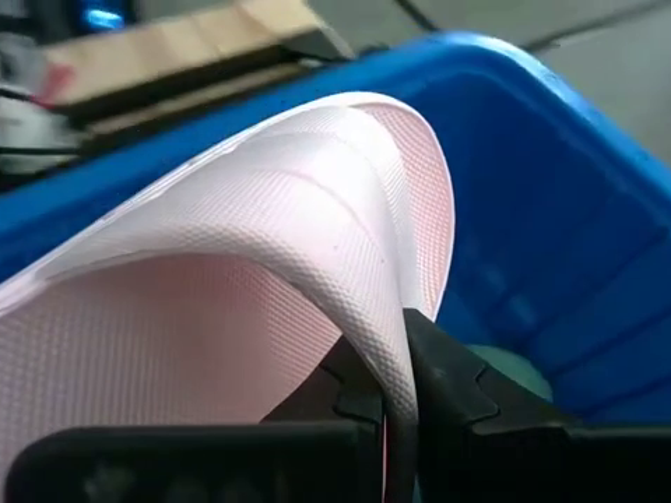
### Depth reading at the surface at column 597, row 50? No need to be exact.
Maybe 206 cm.

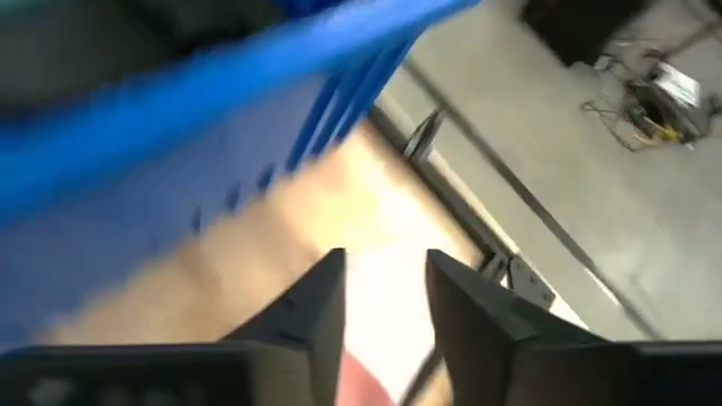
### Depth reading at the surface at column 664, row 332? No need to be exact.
Maybe 175 cm.

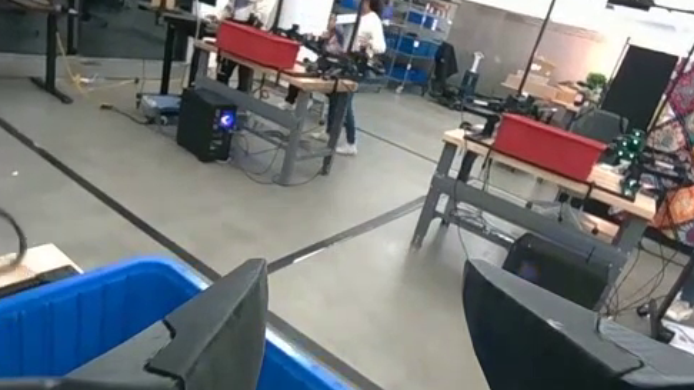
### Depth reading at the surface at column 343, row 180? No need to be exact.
Maybe 418 cm.

